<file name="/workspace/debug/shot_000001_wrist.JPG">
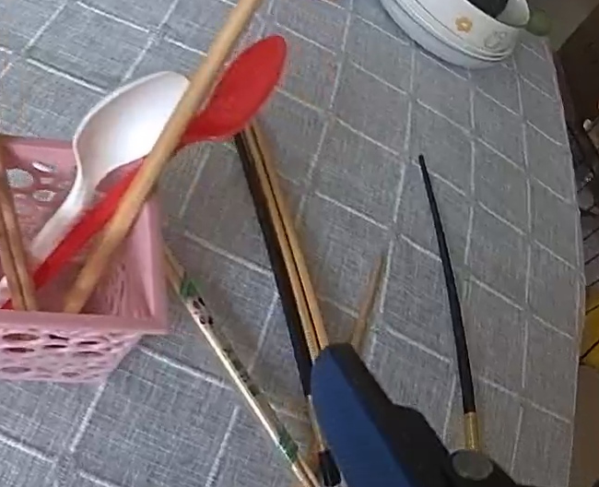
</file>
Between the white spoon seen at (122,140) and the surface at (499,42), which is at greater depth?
the surface at (499,42)

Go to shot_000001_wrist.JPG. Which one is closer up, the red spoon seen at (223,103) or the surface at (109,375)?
the red spoon seen at (223,103)

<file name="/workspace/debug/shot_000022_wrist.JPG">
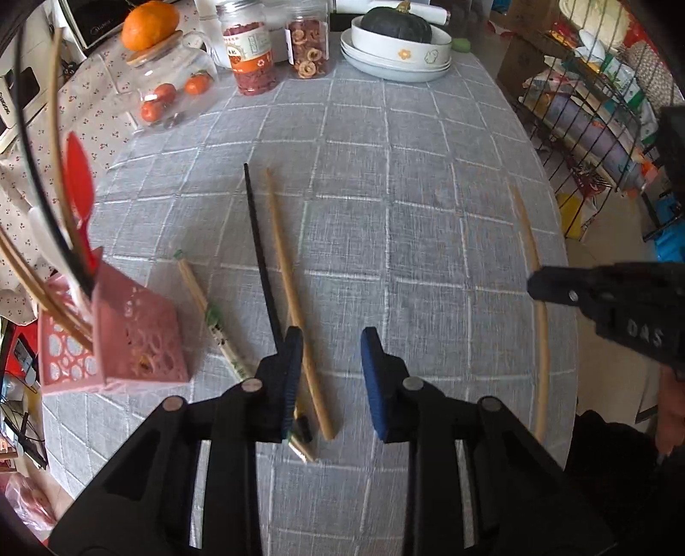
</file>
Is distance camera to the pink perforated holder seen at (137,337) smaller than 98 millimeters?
no

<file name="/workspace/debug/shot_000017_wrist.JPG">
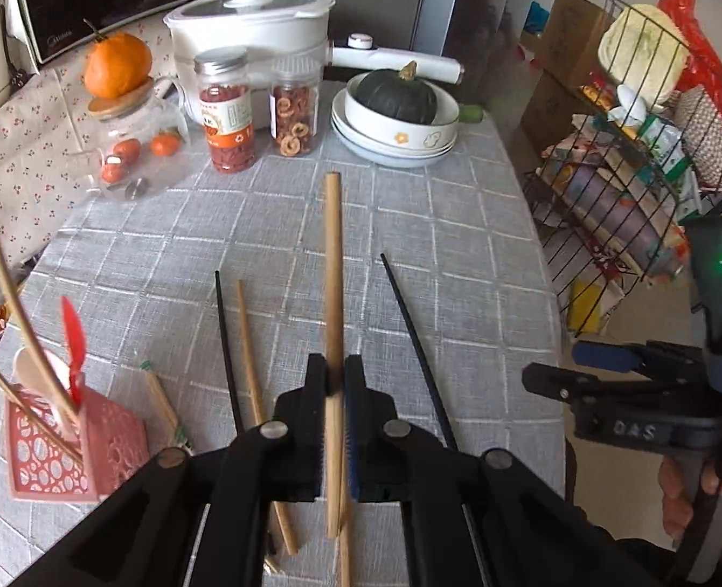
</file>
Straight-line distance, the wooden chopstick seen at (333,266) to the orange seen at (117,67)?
about 315 millimeters

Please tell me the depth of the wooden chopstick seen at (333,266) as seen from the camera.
about 124 millimeters

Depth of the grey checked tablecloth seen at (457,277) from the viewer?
about 331 millimeters

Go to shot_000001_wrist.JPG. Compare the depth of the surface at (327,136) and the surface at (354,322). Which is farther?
the surface at (327,136)

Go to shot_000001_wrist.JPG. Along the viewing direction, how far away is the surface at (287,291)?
about 328 millimeters

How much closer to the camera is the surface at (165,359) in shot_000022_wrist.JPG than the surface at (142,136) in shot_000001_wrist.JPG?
45 millimeters

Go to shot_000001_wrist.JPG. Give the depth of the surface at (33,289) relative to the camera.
about 217 millimeters

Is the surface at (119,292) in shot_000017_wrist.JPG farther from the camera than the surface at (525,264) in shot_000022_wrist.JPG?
yes

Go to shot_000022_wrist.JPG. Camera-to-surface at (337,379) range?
about 173 millimeters

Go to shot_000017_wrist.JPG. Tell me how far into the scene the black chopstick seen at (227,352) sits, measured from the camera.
about 254 millimeters

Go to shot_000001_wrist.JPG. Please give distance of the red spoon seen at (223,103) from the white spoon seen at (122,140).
about 40 millimeters

